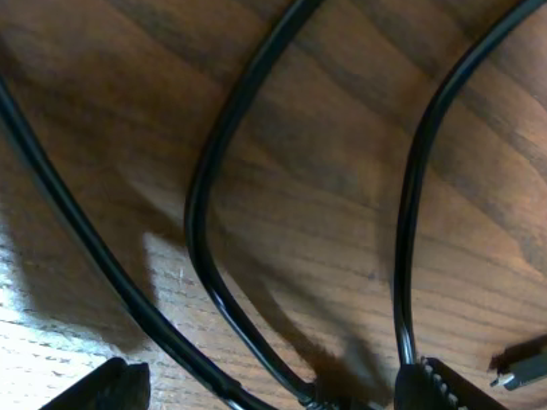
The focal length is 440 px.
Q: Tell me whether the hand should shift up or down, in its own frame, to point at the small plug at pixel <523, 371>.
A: down
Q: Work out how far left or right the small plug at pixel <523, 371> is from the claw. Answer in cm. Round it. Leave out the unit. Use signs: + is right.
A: +8
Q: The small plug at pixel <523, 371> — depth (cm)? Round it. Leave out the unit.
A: 15
